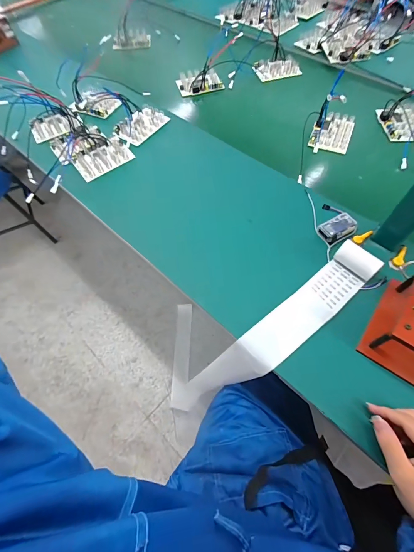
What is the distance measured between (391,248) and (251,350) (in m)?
0.312

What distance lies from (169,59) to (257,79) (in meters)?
0.349

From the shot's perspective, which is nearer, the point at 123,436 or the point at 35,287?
the point at 123,436

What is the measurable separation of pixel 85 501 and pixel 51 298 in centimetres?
129.4

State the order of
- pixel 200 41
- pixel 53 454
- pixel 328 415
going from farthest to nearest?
pixel 200 41 → pixel 328 415 → pixel 53 454

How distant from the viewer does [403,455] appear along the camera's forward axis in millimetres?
310

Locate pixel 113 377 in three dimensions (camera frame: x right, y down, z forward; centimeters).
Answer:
(-39.0, 42.3, 113.1)

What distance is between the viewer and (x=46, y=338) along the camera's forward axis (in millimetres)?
1219

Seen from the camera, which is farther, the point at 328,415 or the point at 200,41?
the point at 200,41

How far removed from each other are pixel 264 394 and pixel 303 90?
32.76 inches

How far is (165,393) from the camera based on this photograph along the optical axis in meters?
1.086

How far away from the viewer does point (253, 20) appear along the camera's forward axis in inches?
37.06

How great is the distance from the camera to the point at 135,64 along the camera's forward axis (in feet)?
3.062

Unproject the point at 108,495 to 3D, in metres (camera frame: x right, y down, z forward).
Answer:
(-0.075, 0.169, 0.209)

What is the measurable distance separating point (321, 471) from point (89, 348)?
3.283 ft

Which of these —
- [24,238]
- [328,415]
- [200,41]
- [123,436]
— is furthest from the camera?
[24,238]

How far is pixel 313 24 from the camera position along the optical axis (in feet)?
2.980

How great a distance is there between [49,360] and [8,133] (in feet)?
2.900

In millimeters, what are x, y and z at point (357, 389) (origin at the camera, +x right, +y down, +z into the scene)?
(215, 162, 386)

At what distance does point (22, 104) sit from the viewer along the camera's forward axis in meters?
0.655

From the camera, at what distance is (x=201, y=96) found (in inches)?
30.66

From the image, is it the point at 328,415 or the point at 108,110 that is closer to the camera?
the point at 328,415

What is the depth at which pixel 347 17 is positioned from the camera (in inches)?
33.43
